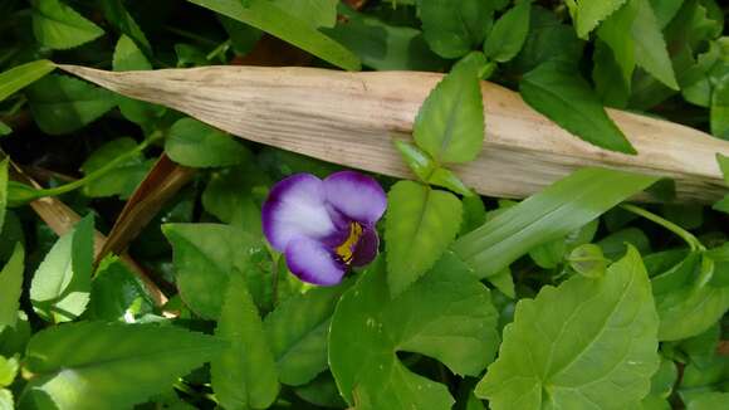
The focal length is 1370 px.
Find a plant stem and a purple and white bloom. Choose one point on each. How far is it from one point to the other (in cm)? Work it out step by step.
Plant stem: at (666, 225), depth: about 35.6 cm
Purple and white bloom: at (324, 223), depth: about 33.7 cm
Gap across the image: about 8.9 cm
Depth gap = 35.6 - 33.7 = 1.9 cm
Straight-line distance = sqrt(gap across the image^2 + depth gap^2) = sqrt(8.9^2 + 1.9^2) = 9.1 cm
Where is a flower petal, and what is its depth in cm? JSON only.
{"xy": [297, 211], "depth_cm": 33.4}
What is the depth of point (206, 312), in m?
0.329
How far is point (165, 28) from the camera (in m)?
0.378
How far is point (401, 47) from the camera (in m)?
0.366
